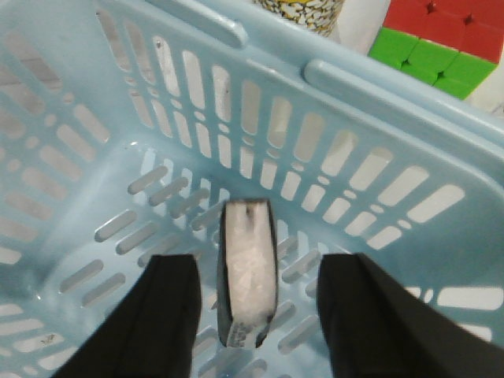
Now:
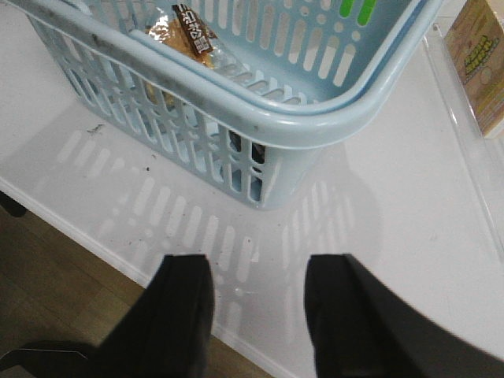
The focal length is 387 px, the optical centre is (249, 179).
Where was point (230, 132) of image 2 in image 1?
out of view
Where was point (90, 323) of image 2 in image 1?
hidden
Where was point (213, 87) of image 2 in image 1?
out of view
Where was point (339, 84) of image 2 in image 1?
[376, 248]
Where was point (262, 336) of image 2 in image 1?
out of view
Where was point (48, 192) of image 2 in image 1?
out of view
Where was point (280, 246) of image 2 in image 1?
out of view
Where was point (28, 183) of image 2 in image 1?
out of view
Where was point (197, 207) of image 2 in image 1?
out of view
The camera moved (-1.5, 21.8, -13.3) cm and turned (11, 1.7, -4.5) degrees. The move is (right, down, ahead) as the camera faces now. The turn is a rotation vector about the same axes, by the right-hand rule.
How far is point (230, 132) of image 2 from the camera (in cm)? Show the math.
Match in image 1: out of view, so can't triangulate
Depth by eye ≈ 27.8 cm
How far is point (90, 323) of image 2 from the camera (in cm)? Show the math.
Match in image 1: hidden, so can't triangulate
Depth by eye ≈ 102.4 cm
